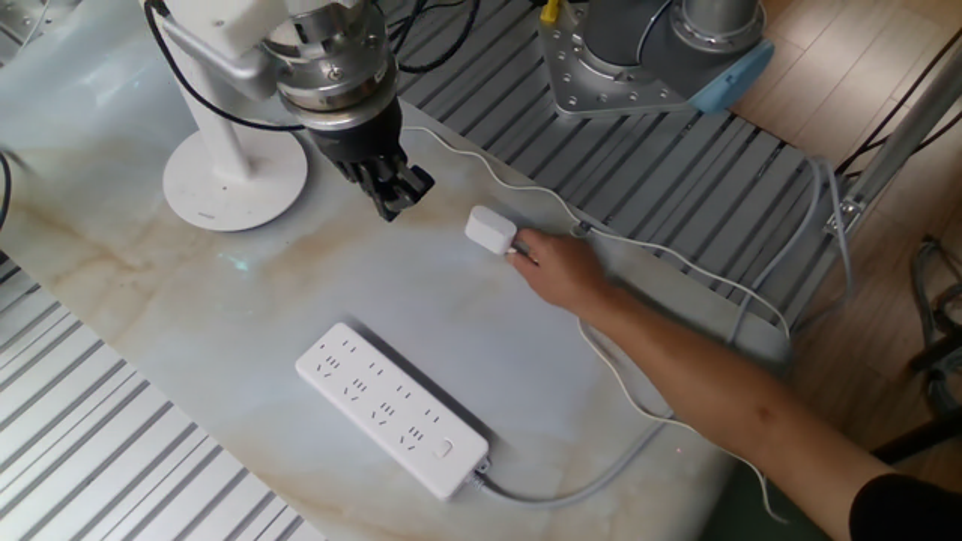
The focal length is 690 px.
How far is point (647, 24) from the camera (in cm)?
90.2
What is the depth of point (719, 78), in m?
0.857
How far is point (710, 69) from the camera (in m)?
0.858
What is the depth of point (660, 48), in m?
0.898
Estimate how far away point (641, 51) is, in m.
0.925
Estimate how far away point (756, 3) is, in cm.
77.8
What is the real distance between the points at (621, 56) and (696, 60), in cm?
14.9
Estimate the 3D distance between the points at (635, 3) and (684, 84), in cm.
12.4
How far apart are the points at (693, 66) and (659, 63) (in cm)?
5.9
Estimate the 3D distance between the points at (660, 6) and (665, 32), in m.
0.035
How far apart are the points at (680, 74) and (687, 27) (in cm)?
6.8
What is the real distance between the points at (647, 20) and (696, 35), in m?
0.092
